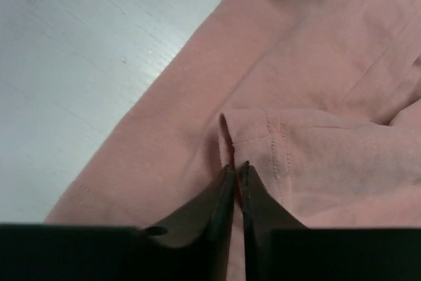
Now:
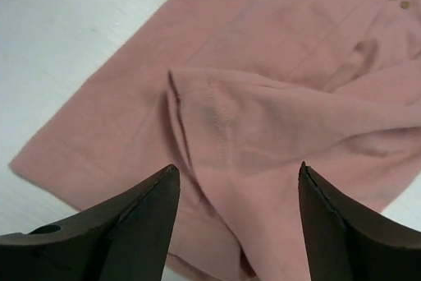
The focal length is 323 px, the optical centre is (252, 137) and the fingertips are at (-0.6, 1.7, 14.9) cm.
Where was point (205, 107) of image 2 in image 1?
[265, 155]
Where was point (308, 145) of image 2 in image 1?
[377, 187]
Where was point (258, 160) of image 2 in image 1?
[321, 205]
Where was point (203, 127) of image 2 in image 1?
[262, 177]
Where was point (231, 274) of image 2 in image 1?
out of view
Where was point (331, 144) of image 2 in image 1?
[404, 183]
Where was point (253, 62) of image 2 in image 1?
[307, 88]
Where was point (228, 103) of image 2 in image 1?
[291, 150]
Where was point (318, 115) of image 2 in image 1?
[391, 154]
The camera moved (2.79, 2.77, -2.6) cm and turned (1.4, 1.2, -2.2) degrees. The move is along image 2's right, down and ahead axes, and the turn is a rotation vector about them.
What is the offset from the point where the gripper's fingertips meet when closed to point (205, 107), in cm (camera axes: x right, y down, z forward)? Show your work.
Match in image 1: (265, 155)
Lens distortion: small
Corrected for the turn = (265, 155) rotated by (-1.4, -1.2, 2.2) degrees = (257, 163)
Shift in y = 163 - 107 = 56 px
Pixels from centre = 163 - 137 = 26 px
Depth = (focal length × move down - pixels from centre × move ahead) / shift = (323 × 2.77 - 26 × (-2.6)) / 56 = (894.71 - (-67.6)) / 56 = 962.31 / 56 = 17.2 cm
Right of the camera = (x - centre x) × depth / focal length = (205 - 252) × 17.2 / 323 = -2.5 cm
Down from the camera = (y - centre y) × depth / focal length = (107 - 137) × 17.2 / 323 = -1.6 cm
Offset = (right, down, depth) - fingertips = (-2.5, -1.6, 17.2) - (-0.6, 1.7, 14.9) = (-1.9, -3.3, 2.3) cm
Is that point where the fingertips would close? no
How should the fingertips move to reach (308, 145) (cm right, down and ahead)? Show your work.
Match in image 1: (377, 187)
Lens distortion: small
Corrected for the turn = (377, 187) rotated by (-1.4, -1.2, 2.2) degrees = (368, 199)
Shift in x = 368 - 308 = 60 px
Pixels from centre = 368 - 252 = 116 px
Depth = (focal length × move right - pixels from centre × move ahead) / shift = (323 × 2.79 - 116 × (-2.6)) / 60 = (901.17 - (-301.6)) / 60 = 1202.77 / 60 = 20.0 cm
Right of the camera = (x - centre x) × depth / focal length = (308 - 252) × 20.0 / 323 = 3.5 cm
Down from the camera = (y - centre y) × depth / focal length = (145 - 137) × 20.0 / 323 = 0.5 cm
Offset = (right, down, depth) - fingertips = (3.5, 0.5, 20.0) - (-0.6, 1.7, 14.9) = (4.1, -1.2, 5.1) cm
Is that point where the fingertips would close? no
